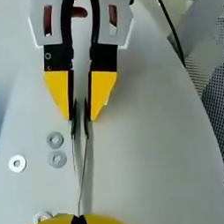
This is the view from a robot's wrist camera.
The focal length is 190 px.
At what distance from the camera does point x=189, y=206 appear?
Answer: Around 13.3 cm.
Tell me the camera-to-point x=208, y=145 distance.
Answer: Around 17.0 cm.
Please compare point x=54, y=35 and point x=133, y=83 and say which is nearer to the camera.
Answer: Point x=54, y=35.
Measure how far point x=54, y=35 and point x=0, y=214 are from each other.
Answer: Around 15.2 cm.
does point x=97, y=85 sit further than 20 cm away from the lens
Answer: No.
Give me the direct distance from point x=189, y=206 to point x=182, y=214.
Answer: Around 1.0 cm.
